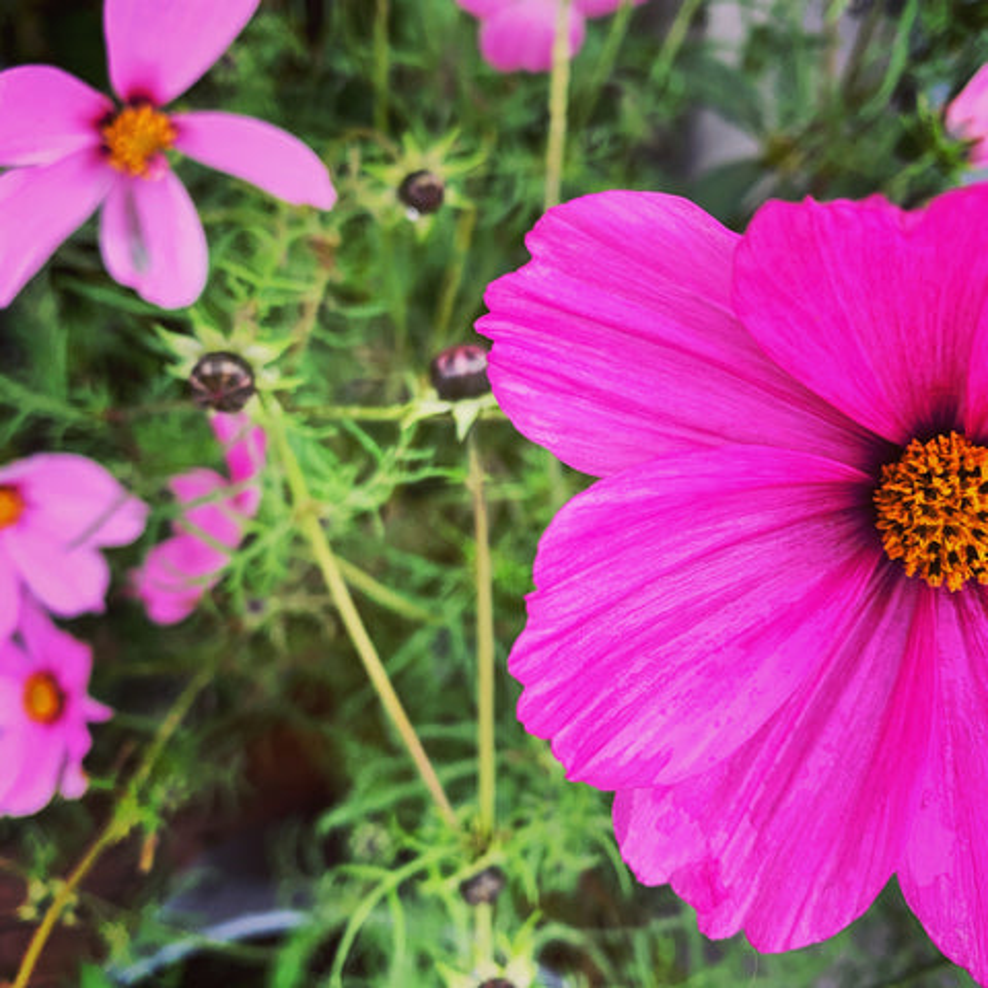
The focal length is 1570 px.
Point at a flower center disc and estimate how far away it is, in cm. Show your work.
Position in the image: (136, 138)
Endpoints: (114, 165), (159, 110)
Span in the image = √((159 - 114)² + (165 - 110)²) = 71 px
True span ≈ 1.2 cm
Distance = focal length · true span / span in the image = 1570 · 1.2 / 71 = 26.5 cm
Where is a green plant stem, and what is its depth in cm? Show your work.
Position in the image: (350, 608)
Endpoints: (264, 402), (453, 826)
Span in the image = √((453 - 264)² + (826 - 402)²) = 464 px
True span ≈ 7.9 cm
Distance = focal length · true span / span in the image = 1570 · 7.9 / 464 = 26.7 cm
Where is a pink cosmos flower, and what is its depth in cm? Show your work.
Position in the image: (204, 525)
Endpoints: (157, 622), (248, 418)
Span in the image = √((248 - 157)² + (622 - 418)²) = 223 px
True span ≈ 4.8 cm
Distance = focal length · true span / span in the image = 1570 · 4.8 / 223 = 33.8 cm
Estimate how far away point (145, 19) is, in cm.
25.8
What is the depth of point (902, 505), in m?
0.256
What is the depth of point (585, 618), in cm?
23.5
